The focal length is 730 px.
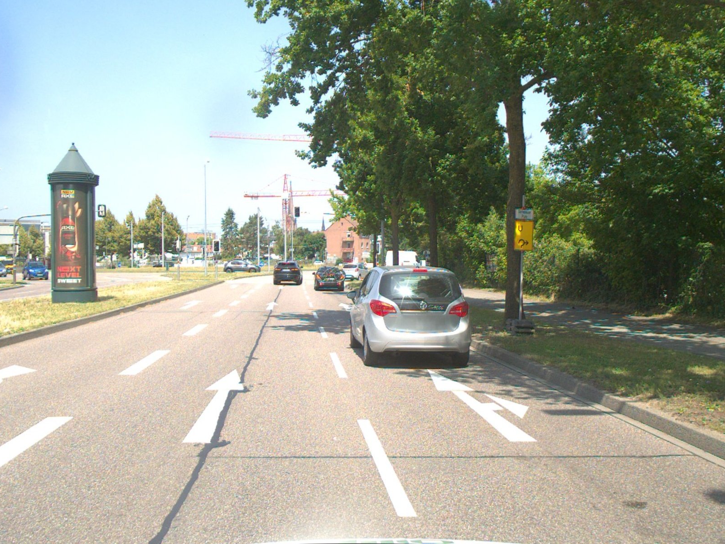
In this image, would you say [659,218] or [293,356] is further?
[659,218]

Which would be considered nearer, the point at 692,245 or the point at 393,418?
the point at 393,418

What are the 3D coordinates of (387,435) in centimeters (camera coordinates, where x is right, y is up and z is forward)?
(23, -145, 683)

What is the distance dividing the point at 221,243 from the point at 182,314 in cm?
3706

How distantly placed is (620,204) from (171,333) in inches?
541

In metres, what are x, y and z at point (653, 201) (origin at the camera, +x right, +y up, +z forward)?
(8.20, 1.88, 20.69)

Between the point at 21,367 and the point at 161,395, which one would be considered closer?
the point at 161,395

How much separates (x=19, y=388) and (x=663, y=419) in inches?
294

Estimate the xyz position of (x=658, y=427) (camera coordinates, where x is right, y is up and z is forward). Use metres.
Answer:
(2.97, -1.49, 7.39)

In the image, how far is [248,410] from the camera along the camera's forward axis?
7939 mm

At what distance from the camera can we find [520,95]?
17189 millimetres

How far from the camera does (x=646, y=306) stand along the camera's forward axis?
2121 cm

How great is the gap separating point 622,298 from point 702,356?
11558 mm

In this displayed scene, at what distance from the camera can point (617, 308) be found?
74.1ft

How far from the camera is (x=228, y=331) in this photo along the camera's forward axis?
57.8 feet

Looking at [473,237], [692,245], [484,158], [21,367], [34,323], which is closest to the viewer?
[21,367]

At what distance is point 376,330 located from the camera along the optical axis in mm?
11003

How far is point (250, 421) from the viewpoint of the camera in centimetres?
733

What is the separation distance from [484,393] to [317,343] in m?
6.29

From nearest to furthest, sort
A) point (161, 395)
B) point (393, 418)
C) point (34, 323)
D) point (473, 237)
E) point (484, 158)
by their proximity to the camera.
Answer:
point (393, 418) → point (161, 395) → point (34, 323) → point (484, 158) → point (473, 237)

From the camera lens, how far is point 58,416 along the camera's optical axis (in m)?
7.52

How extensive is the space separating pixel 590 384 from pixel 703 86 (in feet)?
24.6

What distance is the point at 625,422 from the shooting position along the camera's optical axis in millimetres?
7639
